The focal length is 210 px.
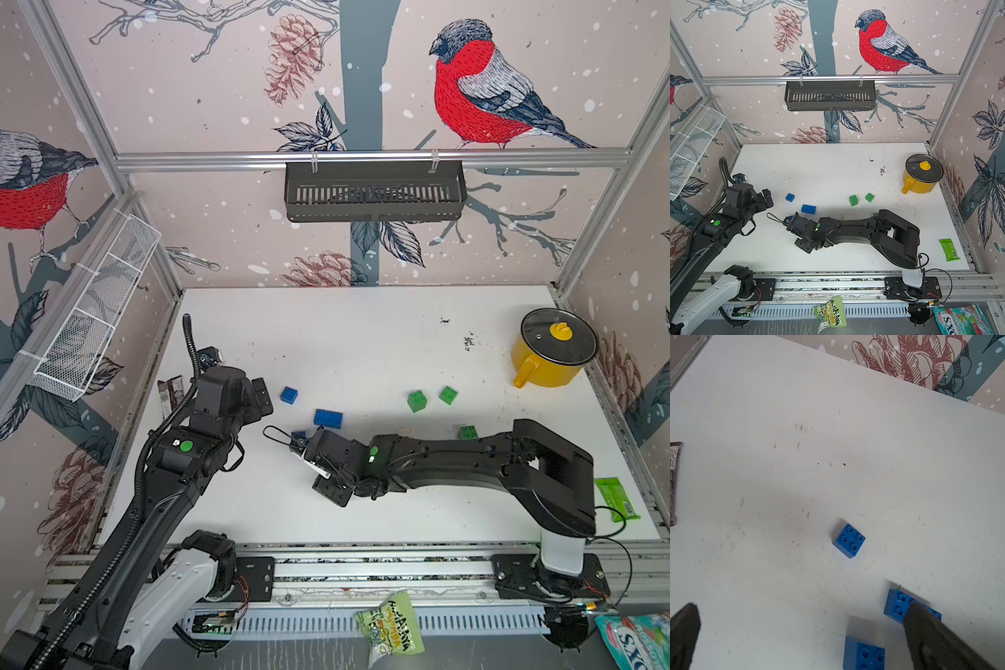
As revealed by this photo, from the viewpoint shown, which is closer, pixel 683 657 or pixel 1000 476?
pixel 683 657

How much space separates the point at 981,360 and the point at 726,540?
1.959ft

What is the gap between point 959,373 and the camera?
20.14 inches

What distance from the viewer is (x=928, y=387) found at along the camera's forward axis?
54.1cm

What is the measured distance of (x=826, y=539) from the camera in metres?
0.31

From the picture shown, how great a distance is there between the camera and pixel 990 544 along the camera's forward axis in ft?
1.29

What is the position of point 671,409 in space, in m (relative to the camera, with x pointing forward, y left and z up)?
(0.303, 0.277, 0.146)

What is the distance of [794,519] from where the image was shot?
30.4 centimetres

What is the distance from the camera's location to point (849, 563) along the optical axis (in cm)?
30.8

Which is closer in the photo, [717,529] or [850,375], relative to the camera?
[717,529]

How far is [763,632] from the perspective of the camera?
24.4 centimetres

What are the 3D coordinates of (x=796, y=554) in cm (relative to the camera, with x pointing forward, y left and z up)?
(28.8, 5.8, -6.7)

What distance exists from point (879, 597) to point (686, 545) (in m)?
0.27

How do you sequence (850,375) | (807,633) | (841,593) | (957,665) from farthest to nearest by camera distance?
(850,375) → (841,593) → (807,633) → (957,665)

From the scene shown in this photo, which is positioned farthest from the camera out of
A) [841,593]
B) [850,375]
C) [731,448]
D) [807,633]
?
[850,375]

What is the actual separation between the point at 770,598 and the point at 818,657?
0.273ft

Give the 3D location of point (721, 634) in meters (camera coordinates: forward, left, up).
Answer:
(0.229, 0.135, -0.142)

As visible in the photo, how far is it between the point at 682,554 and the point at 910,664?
313 millimetres

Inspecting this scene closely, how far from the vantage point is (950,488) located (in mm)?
415

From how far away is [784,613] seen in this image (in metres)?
0.26

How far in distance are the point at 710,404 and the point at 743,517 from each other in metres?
0.21

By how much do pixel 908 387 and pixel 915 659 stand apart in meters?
0.51

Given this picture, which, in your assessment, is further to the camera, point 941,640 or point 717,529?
point 717,529
